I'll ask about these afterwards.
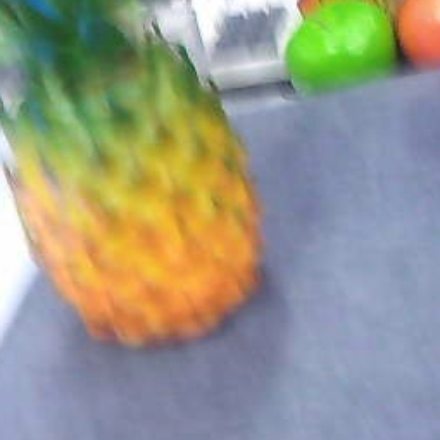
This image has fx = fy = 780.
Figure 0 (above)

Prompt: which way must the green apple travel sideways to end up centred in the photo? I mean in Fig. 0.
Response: left

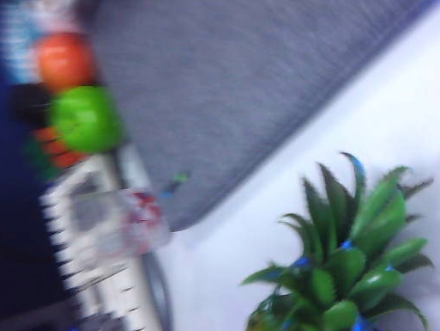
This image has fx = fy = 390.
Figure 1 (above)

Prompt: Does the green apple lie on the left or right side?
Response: left

